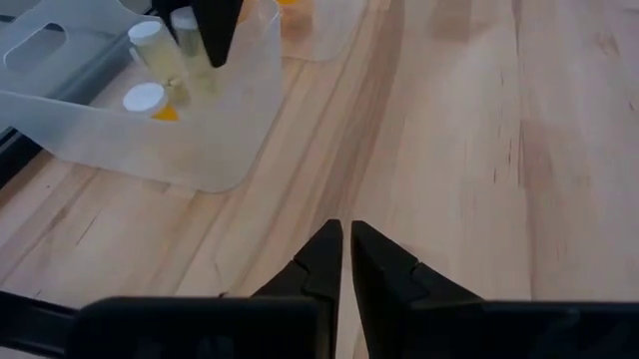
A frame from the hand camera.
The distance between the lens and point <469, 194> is 9.1 inches.
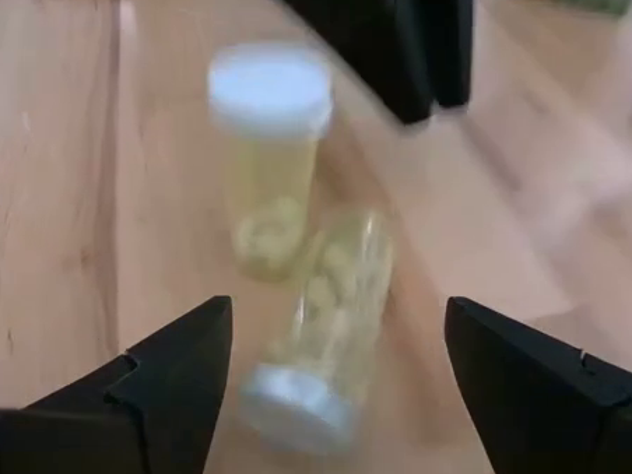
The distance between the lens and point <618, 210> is 6.6 inches.
